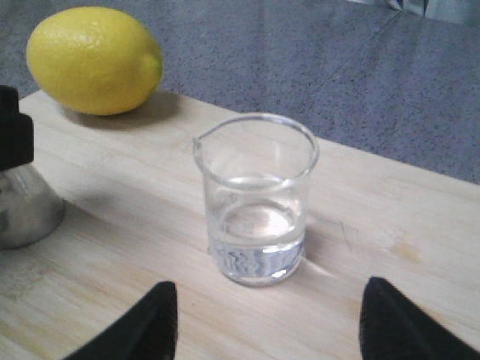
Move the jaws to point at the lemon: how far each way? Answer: left by 4.1 inches, up by 2.4 inches
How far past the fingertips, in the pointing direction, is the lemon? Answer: about 6.3 inches
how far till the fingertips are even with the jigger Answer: about 3.5 inches
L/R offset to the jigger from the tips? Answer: left by 4.5 inches
